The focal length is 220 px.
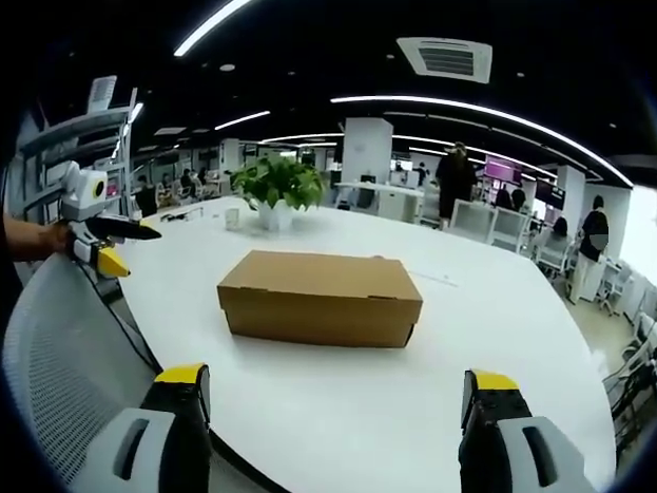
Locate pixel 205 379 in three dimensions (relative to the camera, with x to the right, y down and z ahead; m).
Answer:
(-0.064, 0.065, 0.085)

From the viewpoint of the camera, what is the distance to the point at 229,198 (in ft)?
5.83

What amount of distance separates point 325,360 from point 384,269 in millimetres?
180

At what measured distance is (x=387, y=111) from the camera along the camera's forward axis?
469.7cm

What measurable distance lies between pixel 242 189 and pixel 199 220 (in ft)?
1.51

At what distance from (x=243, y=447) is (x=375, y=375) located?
20.0cm

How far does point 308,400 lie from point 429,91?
14.693 feet

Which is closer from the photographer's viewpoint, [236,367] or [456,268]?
[236,367]

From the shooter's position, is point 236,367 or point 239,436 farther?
point 236,367

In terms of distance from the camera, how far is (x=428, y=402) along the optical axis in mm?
215

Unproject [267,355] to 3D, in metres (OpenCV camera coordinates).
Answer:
(-0.092, 0.159, 0.293)

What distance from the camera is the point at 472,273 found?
59.9 cm

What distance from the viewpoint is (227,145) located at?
5.47 meters

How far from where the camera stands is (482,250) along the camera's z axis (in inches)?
32.69

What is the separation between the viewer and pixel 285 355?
29.7 centimetres

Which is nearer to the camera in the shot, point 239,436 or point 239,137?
point 239,436

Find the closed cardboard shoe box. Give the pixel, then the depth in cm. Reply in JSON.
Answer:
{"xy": [321, 299], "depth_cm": 28.9}

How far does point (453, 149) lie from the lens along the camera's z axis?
236.3 cm
